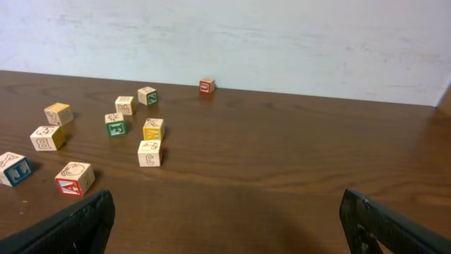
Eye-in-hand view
How far to go forward till I'm level with the blue-printed cube near column 14, row 168?
a: 82 mm
b: 170 mm
c: 352 mm
d: 730 mm
b
how far sideways is the blue-printed cube near column 14, row 168 from the tool tip
a: 271 mm left
b: 271 mm right
a
fingertips to the whitish block near column 150, row 152 under 100 mm?
a: No
b: Yes
a
Is the yellow-tinted block near column 153, row 130 at a distance of less than 200 mm from the tips of the gripper fingers?
a: Yes
b: No
b
I need the approach-axis distance from the fingertips to the green-printed cube near column 115, row 123.
a: 285 mm
b: 77 mm
c: 149 mm
a
Is the red-edged block near column 74, row 178 to your left, gripper-wise?
a: Yes
b: No
a
Figure out whether the green-printed cube near column 115, row 123 lies left or right of the hand.
a: left
b: right
a
I need the approach-axis distance from the fingertips to the red-edged block near column 74, row 178.
a: 326 mm
b: 151 mm
c: 706 mm
b
